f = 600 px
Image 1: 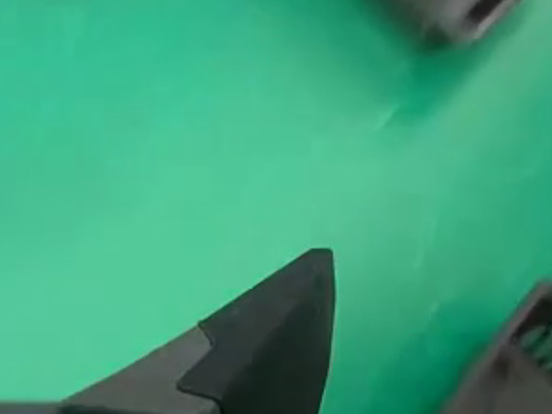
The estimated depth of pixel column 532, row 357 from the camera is 9.8 inches.
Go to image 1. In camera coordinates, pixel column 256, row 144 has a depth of 11.3 inches.
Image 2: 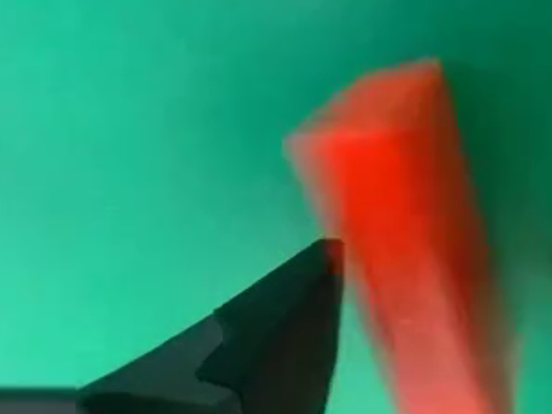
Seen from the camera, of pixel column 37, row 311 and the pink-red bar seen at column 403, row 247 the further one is pixel column 37, row 311.
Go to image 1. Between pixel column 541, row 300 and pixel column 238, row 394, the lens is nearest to pixel column 238, row 394.
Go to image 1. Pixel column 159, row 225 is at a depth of 11.0 inches.
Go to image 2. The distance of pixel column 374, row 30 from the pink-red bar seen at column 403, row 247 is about 1.5 inches.
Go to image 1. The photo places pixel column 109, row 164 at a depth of 11.2 inches.
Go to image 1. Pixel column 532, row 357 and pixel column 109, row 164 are 8.1 inches apart.
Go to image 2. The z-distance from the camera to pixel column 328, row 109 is 3.9 inches.
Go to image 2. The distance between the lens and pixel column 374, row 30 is 3.9 inches.
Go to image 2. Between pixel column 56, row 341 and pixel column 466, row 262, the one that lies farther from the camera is pixel column 56, row 341.
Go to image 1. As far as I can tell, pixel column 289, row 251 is 10.9 inches from the camera.
